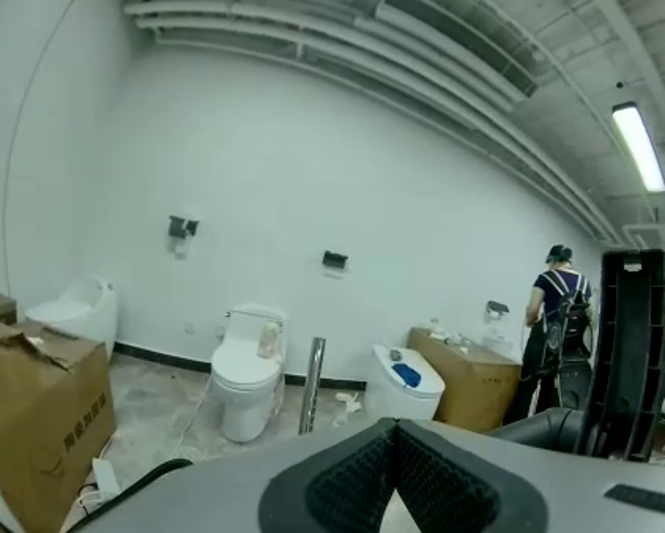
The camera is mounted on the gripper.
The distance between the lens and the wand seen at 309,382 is 1.6 feet.
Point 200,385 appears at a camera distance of 5.0 feet.
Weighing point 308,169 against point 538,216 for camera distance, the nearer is point 308,169.
